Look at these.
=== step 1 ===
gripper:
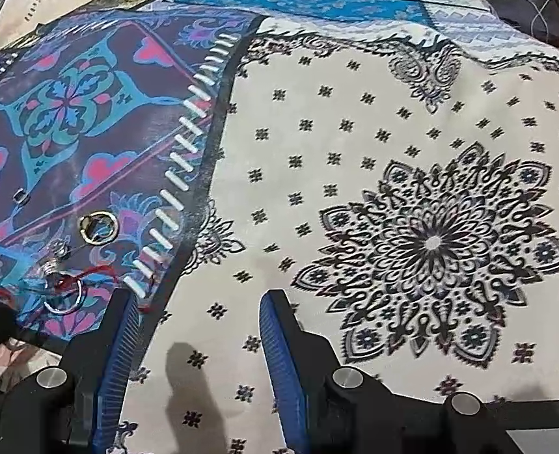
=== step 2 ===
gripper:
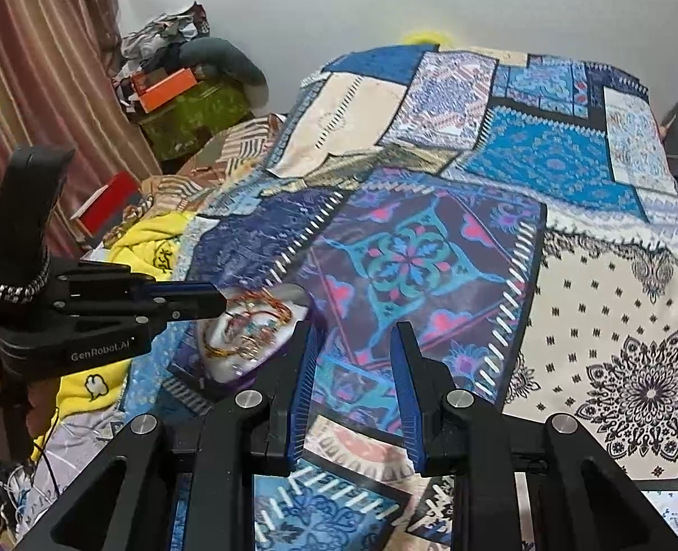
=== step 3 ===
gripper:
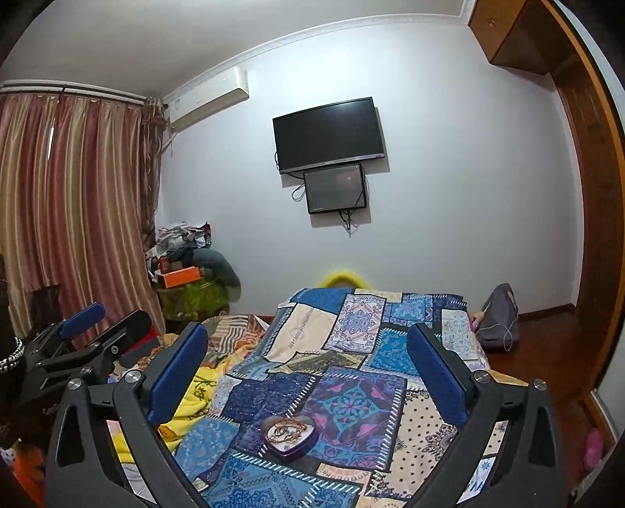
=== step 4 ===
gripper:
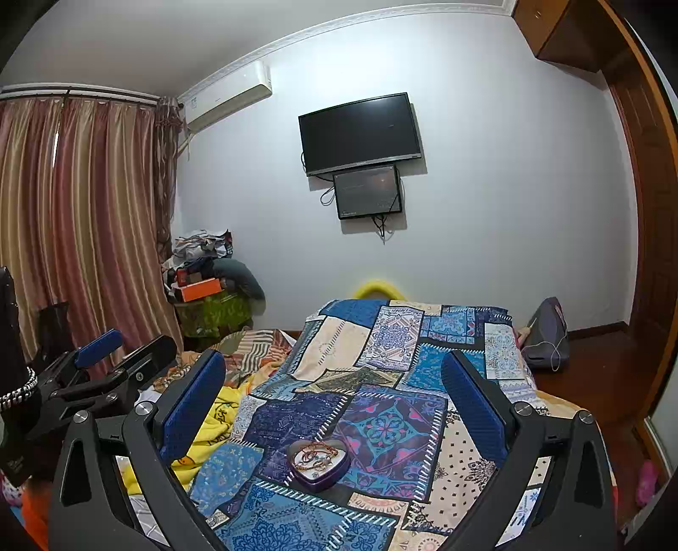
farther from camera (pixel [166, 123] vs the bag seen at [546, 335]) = pixel [166, 123]
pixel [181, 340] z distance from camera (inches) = 70.2
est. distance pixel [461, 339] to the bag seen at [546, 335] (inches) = 36.0
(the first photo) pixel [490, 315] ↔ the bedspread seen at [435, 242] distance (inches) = 1.7
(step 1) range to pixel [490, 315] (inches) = 4.3
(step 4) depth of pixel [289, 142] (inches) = 65.3
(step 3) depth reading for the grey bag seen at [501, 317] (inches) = 44.7
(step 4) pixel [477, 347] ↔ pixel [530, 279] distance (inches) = 40.5
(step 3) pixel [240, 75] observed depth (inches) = 60.2
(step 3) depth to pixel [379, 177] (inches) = 58.8
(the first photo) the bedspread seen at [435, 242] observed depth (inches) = 5.7
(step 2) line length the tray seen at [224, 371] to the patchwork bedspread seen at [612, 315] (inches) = 11.4
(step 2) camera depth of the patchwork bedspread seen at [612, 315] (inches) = 8.0
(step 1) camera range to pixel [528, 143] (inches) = 5.5
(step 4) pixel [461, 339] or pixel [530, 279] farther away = pixel [530, 279]
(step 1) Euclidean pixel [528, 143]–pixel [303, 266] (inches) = 4.3
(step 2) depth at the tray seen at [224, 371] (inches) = 9.0
